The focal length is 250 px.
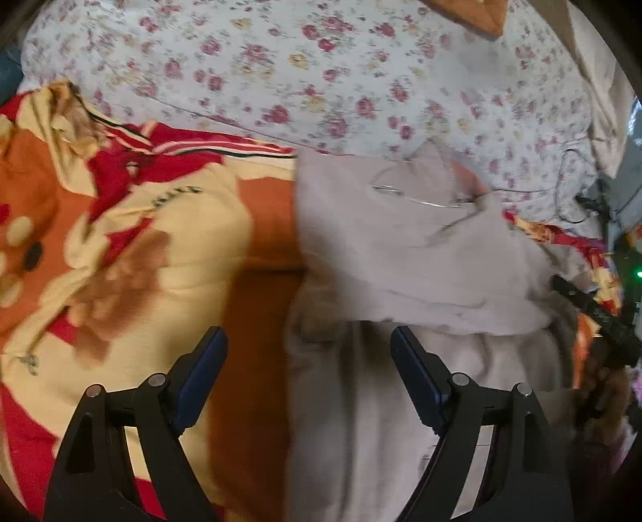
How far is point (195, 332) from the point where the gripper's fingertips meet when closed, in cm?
7.4

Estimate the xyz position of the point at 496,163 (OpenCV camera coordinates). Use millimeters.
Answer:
(330, -175, 318)

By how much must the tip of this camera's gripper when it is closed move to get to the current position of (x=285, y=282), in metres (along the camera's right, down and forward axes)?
(-0.017, -0.021, 0.043)

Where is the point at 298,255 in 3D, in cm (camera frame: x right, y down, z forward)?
(-0.8, -0.6, 18.6)

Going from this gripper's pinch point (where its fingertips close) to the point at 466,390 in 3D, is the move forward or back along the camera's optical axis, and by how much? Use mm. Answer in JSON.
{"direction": "back", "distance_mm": 70}

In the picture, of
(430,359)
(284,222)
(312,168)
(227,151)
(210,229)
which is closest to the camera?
(430,359)

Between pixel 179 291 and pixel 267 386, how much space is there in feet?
0.28

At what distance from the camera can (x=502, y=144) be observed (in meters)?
0.31

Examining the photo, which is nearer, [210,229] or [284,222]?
[210,229]

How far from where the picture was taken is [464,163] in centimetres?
31.2

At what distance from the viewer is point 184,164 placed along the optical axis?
23.8 centimetres

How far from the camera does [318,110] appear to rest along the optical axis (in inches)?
10.48

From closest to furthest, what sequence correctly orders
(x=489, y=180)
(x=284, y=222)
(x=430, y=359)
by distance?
(x=430, y=359) → (x=284, y=222) → (x=489, y=180)

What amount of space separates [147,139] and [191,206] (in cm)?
15.8

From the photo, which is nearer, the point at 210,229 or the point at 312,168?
the point at 210,229

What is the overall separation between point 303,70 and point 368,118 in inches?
4.13

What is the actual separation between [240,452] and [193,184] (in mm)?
222

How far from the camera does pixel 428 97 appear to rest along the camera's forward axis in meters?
0.27

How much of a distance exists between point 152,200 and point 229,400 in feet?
0.61

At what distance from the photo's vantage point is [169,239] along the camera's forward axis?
168 millimetres

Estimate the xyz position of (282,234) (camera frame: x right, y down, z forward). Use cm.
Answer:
(-2.1, -2.3, 19.7)

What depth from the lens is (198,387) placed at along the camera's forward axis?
0.07 metres

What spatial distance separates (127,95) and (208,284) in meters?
0.30

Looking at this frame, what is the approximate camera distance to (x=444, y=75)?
0.26 metres

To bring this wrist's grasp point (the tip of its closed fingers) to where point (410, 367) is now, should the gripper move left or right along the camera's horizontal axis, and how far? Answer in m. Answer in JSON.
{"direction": "right", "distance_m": 0.040}

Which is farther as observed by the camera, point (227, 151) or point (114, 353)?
point (227, 151)

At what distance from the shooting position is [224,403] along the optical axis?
12.2 cm
